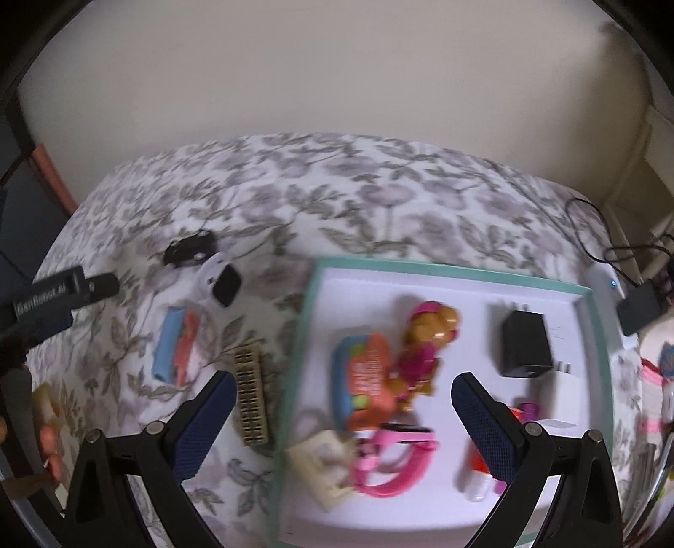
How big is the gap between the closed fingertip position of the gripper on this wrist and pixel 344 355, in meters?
0.050

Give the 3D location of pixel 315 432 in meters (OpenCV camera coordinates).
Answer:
(-0.019, 0.098, 0.170)

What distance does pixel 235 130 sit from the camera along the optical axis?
1.345 ft

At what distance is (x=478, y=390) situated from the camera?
8.3 centimetres

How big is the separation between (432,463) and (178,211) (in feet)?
1.391

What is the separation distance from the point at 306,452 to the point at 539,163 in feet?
1.743

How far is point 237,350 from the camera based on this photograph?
0.634ft

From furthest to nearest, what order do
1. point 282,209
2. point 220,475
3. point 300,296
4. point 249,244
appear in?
point 282,209, point 249,244, point 300,296, point 220,475

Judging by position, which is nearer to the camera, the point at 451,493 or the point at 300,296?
the point at 451,493

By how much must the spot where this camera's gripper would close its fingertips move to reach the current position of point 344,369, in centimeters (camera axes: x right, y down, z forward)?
(0.1, 1.3, 4.5)

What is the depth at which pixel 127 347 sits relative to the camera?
0.211m

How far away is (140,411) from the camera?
0.177 meters

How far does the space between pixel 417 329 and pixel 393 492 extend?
4.31 inches

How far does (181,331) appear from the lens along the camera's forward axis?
188mm

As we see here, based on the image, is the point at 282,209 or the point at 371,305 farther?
the point at 282,209

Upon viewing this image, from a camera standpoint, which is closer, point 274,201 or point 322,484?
point 322,484

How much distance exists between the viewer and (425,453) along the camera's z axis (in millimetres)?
146

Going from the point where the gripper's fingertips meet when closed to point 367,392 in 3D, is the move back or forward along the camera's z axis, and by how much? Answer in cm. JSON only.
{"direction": "forward", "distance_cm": 3.3}

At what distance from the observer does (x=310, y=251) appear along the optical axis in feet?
0.819

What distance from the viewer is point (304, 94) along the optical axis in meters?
0.334

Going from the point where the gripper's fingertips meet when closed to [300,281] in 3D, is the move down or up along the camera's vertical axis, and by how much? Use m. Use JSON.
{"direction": "up", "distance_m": 0.051}

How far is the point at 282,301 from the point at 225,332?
0.060 meters

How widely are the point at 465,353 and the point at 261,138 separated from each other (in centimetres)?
46.6

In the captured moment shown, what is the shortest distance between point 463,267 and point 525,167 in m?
0.333

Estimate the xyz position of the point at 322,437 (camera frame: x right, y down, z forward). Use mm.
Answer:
(-13, 89, 148)

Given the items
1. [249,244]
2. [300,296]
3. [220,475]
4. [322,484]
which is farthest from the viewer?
[249,244]

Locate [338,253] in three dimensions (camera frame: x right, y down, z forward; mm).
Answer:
(-3, -41, 243)
